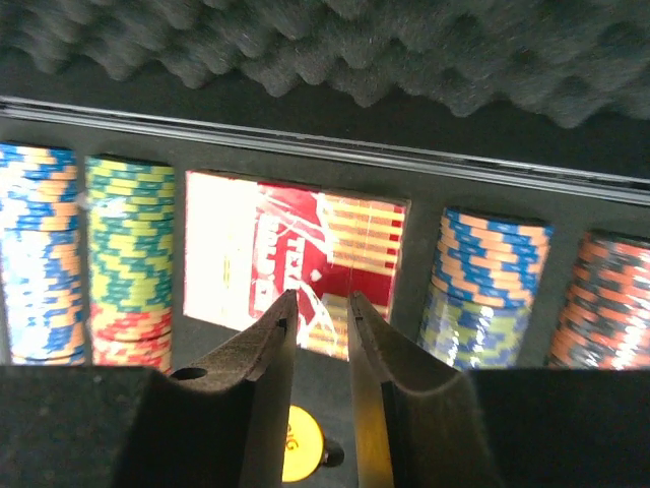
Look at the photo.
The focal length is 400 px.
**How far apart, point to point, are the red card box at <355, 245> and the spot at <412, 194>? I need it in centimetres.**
3.1 cm

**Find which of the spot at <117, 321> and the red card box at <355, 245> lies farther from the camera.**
the spot at <117, 321>

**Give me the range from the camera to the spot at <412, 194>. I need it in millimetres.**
154 mm

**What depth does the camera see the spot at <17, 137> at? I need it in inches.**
7.3 in

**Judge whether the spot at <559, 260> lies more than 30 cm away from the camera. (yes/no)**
no

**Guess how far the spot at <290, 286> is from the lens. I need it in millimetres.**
160 mm

